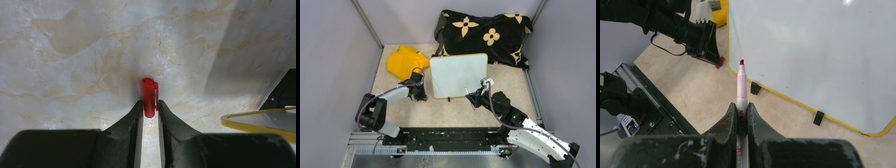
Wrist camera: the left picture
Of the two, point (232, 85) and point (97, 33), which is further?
point (232, 85)

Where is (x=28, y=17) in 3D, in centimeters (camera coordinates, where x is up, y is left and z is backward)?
(4.3, 7.8, -9.5)

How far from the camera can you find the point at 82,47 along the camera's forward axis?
0.112m

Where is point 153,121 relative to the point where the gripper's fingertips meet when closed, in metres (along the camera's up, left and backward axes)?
(-0.024, -0.003, -0.022)

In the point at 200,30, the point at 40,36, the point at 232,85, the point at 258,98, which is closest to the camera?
the point at 40,36

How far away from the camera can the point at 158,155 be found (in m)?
0.209

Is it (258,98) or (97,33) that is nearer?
(97,33)

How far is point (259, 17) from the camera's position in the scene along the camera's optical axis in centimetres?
13.4

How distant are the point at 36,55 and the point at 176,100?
5.08 inches

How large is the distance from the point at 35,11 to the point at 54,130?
9.7 cm

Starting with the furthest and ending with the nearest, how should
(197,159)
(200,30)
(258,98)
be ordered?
(258,98) → (200,30) → (197,159)

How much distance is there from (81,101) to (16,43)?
0.062 metres

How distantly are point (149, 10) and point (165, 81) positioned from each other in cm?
6.5

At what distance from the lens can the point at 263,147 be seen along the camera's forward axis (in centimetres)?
3.1

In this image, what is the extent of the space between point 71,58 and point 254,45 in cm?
16.9

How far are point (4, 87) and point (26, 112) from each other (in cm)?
2.7

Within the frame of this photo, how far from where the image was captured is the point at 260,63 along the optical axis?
16.4cm

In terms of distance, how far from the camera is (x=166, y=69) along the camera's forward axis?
0.457ft

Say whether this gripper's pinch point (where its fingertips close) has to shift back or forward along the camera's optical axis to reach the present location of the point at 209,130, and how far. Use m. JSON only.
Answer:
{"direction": "forward", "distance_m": 0.056}

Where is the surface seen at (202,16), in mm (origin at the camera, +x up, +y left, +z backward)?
(54, -42, -122)

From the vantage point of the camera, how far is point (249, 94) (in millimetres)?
187

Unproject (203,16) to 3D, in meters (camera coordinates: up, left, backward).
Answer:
(0.055, -0.043, -0.122)

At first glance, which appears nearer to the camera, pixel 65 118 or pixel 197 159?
pixel 197 159

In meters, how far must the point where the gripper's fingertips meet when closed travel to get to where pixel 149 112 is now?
0.010

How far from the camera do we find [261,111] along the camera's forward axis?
0.539ft

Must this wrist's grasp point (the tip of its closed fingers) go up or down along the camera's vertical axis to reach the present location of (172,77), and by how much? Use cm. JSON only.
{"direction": "up", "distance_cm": 2.5}

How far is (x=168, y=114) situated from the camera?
10.3 cm
